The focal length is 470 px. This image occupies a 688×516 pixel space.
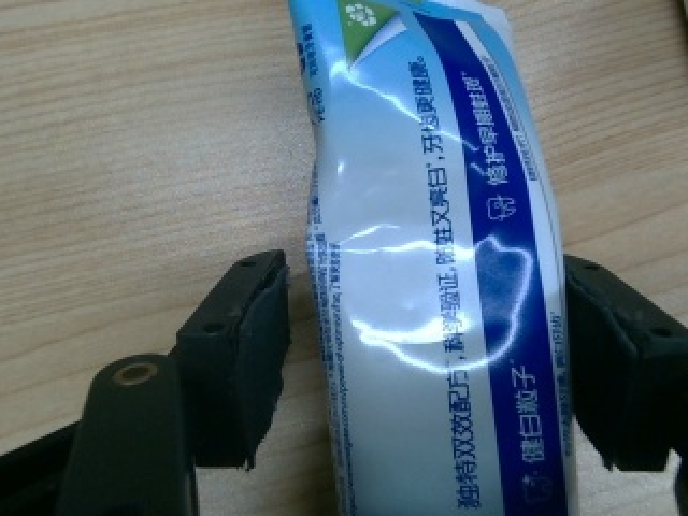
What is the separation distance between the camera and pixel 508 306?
7.7 cm

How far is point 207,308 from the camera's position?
75 mm

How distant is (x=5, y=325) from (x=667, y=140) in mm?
165

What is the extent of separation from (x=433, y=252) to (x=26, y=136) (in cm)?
10.7

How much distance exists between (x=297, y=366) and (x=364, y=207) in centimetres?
4.5

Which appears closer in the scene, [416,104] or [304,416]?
[416,104]

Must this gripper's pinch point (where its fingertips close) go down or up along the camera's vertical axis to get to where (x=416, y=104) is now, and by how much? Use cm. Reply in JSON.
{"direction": "up", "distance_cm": 3.6}

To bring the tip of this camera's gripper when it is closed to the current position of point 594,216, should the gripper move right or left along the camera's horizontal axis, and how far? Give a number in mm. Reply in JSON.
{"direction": "right", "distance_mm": 44}

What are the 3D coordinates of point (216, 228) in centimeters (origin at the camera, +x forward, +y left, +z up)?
(11.4, 3.1, 0.7)

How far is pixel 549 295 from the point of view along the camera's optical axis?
3.09 inches

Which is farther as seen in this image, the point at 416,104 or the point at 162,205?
the point at 162,205

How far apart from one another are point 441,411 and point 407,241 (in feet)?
0.10

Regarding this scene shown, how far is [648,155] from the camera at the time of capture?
10.9cm

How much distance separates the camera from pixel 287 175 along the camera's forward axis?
0.375ft

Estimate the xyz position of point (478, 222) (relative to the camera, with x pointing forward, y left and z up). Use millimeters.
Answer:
(80, -23, 6)

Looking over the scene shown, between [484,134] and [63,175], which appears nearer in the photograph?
[484,134]

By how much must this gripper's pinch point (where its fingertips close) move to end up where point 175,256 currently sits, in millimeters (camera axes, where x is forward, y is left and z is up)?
(1, 56, 8)

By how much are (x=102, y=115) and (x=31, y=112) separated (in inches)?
0.72

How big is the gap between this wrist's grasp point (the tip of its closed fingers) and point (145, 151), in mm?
73

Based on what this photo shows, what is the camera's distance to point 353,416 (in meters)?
0.08

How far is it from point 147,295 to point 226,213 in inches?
1.06

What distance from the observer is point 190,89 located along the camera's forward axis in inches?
4.68

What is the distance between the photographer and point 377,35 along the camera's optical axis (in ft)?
0.29

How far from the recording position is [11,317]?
0.376 feet

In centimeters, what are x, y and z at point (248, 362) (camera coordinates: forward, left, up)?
(7.2, 1.4, -1.6)
